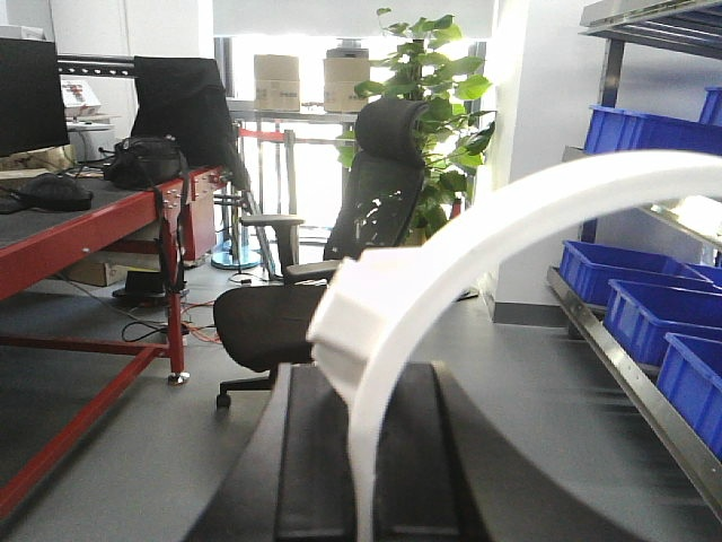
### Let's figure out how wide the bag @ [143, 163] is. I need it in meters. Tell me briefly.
The bag @ [143, 163] is approximately 0.18 m in width.

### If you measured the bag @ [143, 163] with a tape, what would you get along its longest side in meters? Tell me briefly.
Measured end to end, the bag @ [143, 163] is approximately 0.25 m.

